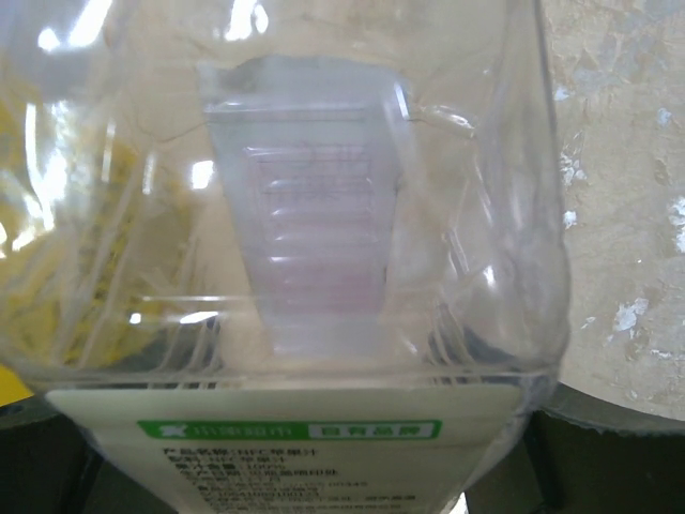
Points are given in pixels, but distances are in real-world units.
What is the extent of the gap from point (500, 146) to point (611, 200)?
0.229ft

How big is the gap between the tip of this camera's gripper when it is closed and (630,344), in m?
0.164

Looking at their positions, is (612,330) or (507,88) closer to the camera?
(612,330)

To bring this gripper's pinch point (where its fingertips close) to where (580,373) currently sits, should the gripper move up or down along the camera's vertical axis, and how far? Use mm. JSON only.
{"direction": "down", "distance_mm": 35}

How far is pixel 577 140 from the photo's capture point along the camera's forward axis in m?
0.238

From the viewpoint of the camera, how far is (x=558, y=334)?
0.749 feet

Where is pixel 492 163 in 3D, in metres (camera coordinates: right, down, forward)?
(0.088, -0.059, 0.254)

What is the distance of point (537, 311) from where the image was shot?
0.765ft

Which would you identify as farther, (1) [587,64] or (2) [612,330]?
(1) [587,64]

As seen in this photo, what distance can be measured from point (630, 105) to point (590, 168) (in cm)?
4.0

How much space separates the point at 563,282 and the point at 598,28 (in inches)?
6.01

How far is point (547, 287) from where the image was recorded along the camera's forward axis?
23.3cm

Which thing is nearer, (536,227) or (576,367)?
(576,367)

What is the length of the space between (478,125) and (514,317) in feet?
0.393

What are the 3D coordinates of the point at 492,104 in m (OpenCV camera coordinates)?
(0.090, -0.098, 0.261)

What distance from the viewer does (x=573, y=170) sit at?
0.237 metres

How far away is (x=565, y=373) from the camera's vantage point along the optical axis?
0.220 m

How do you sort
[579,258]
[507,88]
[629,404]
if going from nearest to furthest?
[629,404], [579,258], [507,88]

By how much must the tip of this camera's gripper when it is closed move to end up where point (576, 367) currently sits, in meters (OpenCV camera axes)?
(0.128, 0.032, 0.070)

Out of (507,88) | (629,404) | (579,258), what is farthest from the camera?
(507,88)

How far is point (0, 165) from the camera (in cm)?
23.4

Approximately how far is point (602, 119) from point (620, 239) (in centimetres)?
7.0

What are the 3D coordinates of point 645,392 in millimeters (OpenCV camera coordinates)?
(146, 65, 203)

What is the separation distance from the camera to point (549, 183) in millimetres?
242

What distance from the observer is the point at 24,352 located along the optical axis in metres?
0.231

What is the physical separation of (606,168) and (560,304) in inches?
3.13
